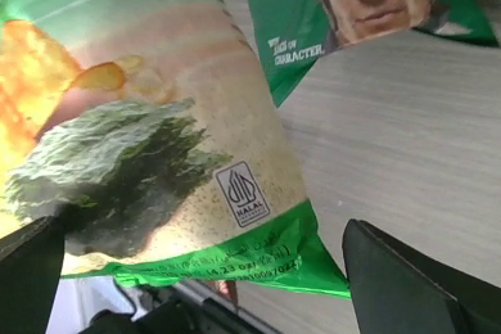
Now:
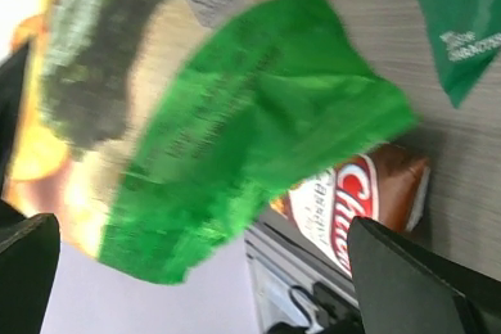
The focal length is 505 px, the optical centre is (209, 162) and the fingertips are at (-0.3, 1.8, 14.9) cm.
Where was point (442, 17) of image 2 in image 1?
[270, 23]
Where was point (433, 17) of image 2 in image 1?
[262, 22]
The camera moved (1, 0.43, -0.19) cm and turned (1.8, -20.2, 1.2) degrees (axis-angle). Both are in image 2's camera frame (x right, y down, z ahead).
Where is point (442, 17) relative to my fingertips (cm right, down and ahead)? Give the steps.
Match in image 1: (270, 23)
Lens distortion: small, but the shift is too small to rely on once the turn is undone
Depth ≈ 29.5 cm
Right of the camera ≈ 13.7 cm
Down from the camera ≈ -8.6 cm
From the fingertips = (right, down, depth) - fingertips = (13.7, -8.6, 29.5) - (-0.3, 1.8, 14.9) = (14.0, -10.4, 14.6) cm
Would closing now pinch that exact spot? no
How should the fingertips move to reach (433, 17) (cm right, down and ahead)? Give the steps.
Match in image 1: (262, 22)
Lens distortion: small, but the shift is too small to rely on once the turn is undone
Depth ≈ 30.5 cm
Right of the camera ≈ 13.6 cm
Down from the camera ≈ -8.9 cm
From the fingertips = (right, down, depth) - fingertips = (13.6, -8.9, 30.5) - (-0.3, 1.8, 14.9) = (13.9, -10.7, 15.6) cm
Would closing now pinch that exact spot? no
